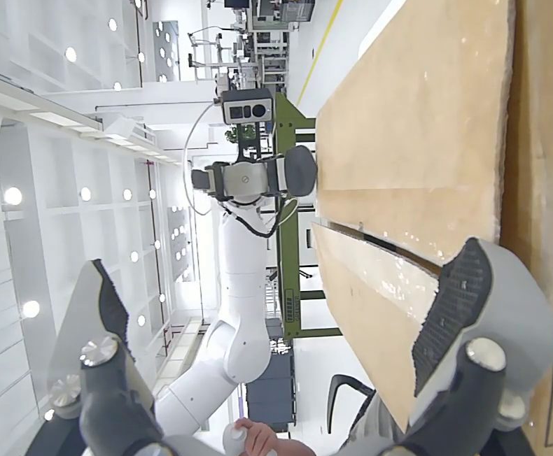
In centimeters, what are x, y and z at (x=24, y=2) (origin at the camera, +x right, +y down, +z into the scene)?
(-330.9, -295.7, 426.4)

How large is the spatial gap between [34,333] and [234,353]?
17.124 ft

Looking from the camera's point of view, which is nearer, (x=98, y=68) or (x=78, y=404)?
(x=78, y=404)

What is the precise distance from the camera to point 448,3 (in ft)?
0.344

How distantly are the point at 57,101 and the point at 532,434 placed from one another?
20.765ft

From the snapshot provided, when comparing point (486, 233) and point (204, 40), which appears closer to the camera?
point (486, 233)

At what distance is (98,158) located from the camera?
590.5 centimetres

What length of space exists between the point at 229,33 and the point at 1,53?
3.299 metres

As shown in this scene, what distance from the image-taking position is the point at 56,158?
504.6 centimetres

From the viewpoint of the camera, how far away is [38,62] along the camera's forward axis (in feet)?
15.130

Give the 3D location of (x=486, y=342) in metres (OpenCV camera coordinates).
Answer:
(0.046, 0.025, 0.069)

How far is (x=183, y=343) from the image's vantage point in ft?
21.494

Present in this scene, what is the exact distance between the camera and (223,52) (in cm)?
584.7

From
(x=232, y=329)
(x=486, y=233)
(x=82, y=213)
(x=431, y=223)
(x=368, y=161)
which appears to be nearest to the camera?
(x=486, y=233)

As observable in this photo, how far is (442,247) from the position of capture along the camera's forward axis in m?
0.121

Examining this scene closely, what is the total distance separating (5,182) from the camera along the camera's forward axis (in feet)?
14.439

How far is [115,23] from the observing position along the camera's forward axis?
614.5 cm

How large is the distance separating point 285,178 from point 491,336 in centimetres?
34.1

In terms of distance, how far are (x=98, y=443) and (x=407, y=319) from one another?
5.64 inches

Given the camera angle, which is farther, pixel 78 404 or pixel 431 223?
pixel 431 223

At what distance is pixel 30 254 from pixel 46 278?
382mm

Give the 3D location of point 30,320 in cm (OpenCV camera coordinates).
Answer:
(-334.0, 124.0, 442.5)

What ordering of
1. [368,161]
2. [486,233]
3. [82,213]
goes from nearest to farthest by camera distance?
[486,233] → [368,161] → [82,213]
